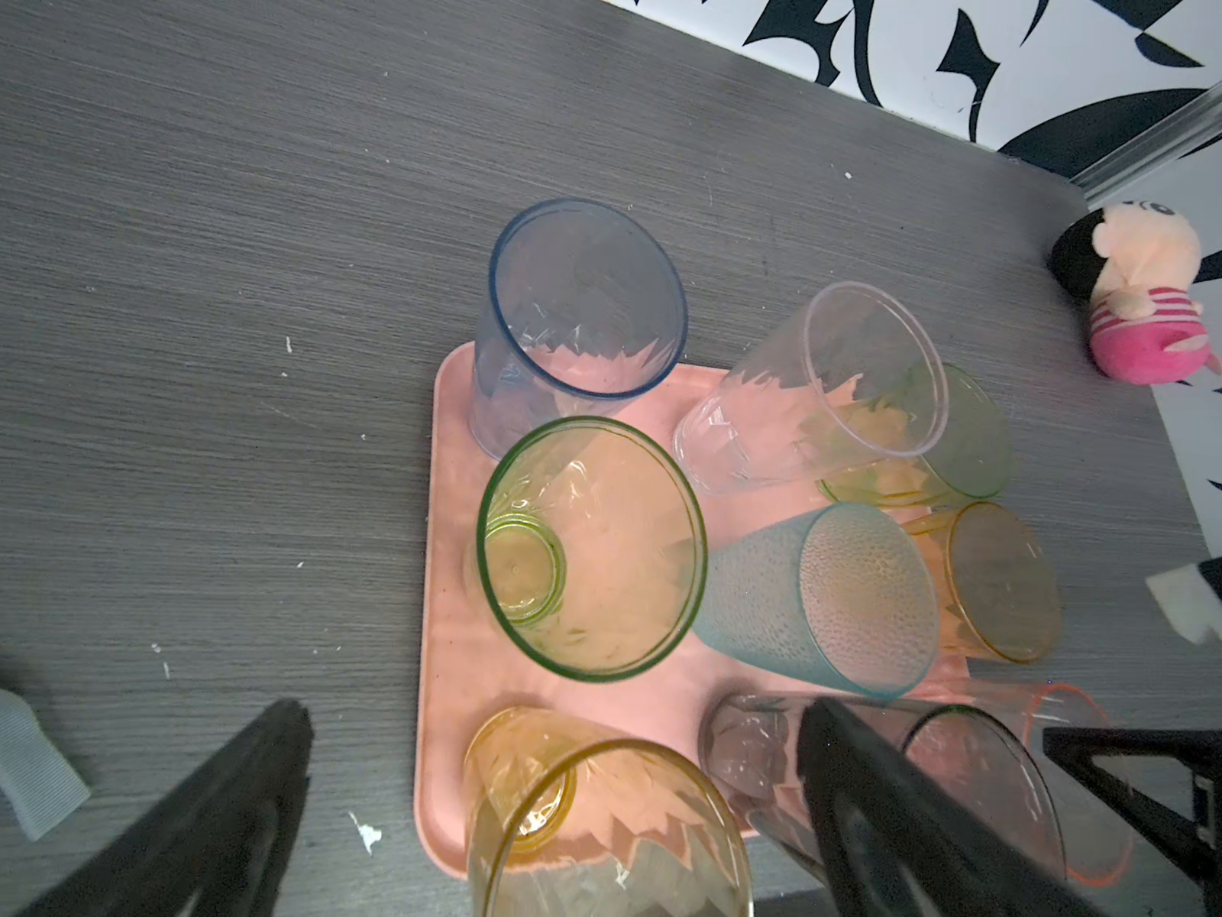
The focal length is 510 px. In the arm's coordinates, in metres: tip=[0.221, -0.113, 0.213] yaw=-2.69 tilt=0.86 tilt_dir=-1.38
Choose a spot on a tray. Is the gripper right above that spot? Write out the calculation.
Tray: pixel (478, 676)
Going straight down, the gripper lands at: (435, 674)
Gap right in the image ≈ 0.024 m
Gap up in the image ≈ -0.002 m
Image right, in the arm's axes = (cos(yaw), sin(yaw)) = (cos(-2.69), sin(-2.69)) = (-0.900, -0.436)
Image up, in the arm's axes = (-sin(yaw), cos(yaw)) = (0.436, -0.900)
Move = gap right × image right + gap up × image up = 0.024 × (-0.900, -0.436) + (-0.002) × (0.436, -0.900) = (-0.022, -0.009) m
Target = tip + move = (0.221, -0.113) + (-0.022, -0.009) = (0.199, -0.122) m
Distance to move = √((-0.022)² + (-0.009)²) = 0.024 m
Lined up (within 0.02 m)? 0.024 ≥ 0.02, so no
